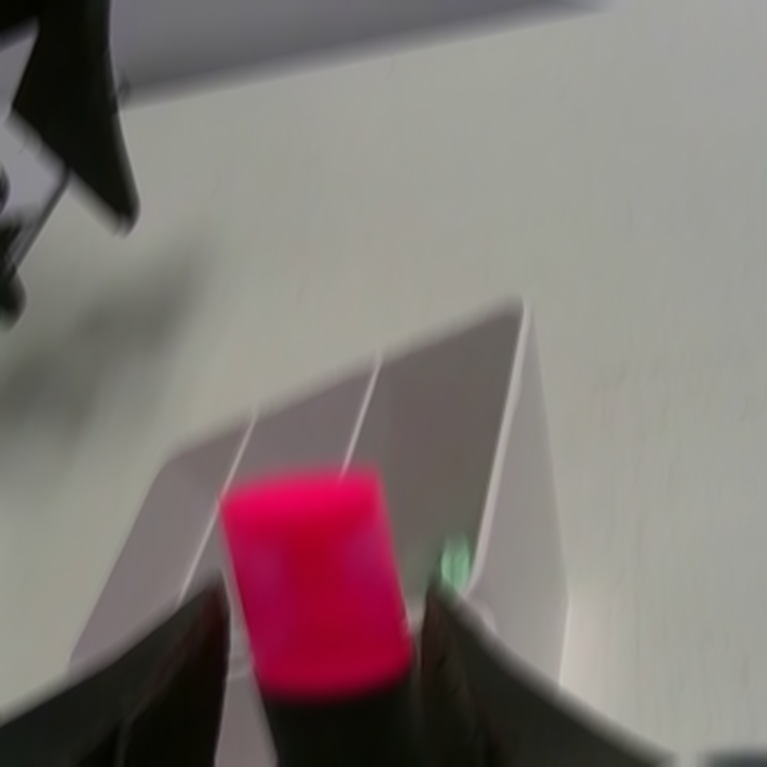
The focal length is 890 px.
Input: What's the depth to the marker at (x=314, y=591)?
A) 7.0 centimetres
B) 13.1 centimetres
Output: B) 13.1 centimetres
